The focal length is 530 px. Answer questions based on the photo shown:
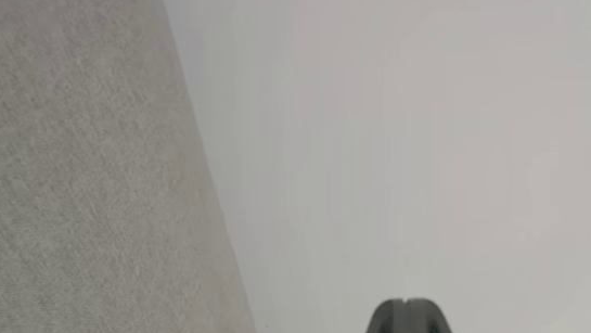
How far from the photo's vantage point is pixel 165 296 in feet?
0.977

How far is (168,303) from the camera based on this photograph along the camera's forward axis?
30.2 cm

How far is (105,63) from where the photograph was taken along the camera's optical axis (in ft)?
0.876

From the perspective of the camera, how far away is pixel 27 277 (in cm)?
20.6

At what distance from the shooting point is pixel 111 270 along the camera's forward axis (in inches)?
9.96

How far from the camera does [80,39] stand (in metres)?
0.252

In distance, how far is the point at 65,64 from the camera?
0.240 m

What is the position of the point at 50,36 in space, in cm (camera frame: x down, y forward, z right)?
(-5.0, 23.4, -9.4)

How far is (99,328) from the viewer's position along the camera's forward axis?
0.239 meters

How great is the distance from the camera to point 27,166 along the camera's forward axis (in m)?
0.213
